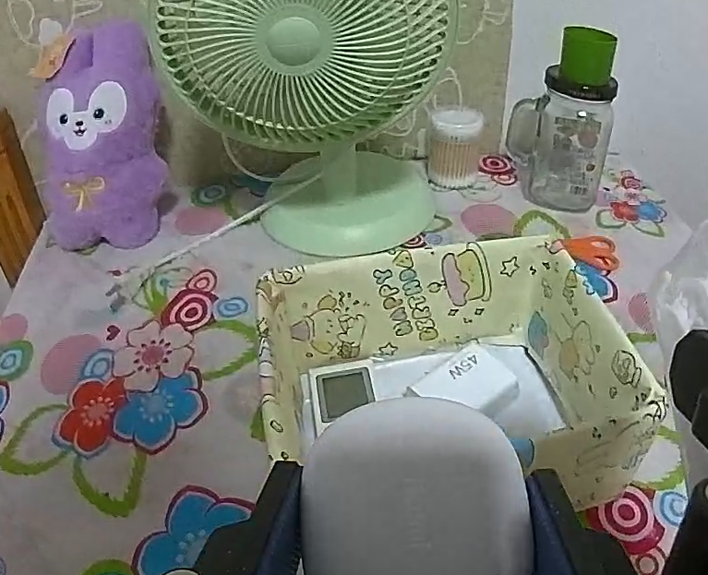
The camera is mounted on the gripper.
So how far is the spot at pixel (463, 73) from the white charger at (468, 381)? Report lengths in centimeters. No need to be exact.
40

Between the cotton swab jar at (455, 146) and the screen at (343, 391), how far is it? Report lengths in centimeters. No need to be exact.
32

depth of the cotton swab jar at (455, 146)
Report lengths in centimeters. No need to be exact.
57

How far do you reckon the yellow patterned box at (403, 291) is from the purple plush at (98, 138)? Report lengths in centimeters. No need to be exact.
34

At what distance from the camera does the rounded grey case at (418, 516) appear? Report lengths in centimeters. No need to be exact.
10

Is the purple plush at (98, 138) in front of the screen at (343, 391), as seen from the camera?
No

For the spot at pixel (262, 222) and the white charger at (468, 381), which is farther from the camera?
spot at pixel (262, 222)

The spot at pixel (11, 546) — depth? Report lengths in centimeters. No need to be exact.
30

